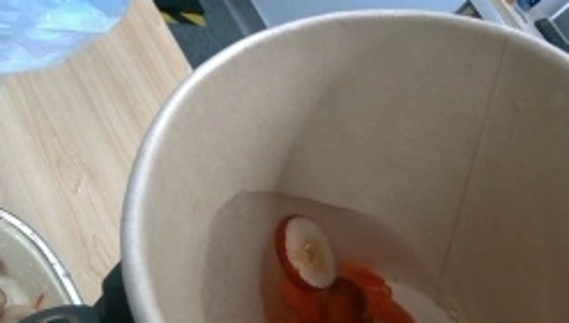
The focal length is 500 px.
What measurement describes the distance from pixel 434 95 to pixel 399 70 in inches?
0.41

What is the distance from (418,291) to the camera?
0.514 ft

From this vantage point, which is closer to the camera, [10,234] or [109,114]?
[10,234]

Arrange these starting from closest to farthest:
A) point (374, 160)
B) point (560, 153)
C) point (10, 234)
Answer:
point (560, 153)
point (374, 160)
point (10, 234)

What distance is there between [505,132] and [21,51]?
19.5 cm

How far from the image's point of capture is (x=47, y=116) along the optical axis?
1.398 ft

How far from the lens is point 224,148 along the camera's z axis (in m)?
0.100

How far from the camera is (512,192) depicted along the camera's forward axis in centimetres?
11.2

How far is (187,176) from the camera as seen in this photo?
0.297ft

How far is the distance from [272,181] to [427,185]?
0.141 ft

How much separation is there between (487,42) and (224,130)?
0.055 metres

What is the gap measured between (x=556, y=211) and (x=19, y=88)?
43.0 centimetres

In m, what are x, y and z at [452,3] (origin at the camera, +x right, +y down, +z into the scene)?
(0.467, -0.436, 1.371)

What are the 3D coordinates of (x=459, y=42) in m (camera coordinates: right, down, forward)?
(0.037, -0.025, 0.103)

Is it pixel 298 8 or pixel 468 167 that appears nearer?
pixel 468 167

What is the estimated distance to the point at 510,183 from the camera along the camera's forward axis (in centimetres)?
11.2

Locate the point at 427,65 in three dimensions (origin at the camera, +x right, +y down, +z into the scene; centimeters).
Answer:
(3.2, -2.1, 11.1)

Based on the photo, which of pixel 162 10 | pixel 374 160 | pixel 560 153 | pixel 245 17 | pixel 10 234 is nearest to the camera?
pixel 560 153

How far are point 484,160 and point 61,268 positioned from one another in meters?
0.187

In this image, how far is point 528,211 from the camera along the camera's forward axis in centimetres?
10.6

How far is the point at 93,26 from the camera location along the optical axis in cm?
25.2

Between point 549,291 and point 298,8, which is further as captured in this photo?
point 298,8

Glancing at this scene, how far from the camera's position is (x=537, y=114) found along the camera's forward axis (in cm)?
9.5
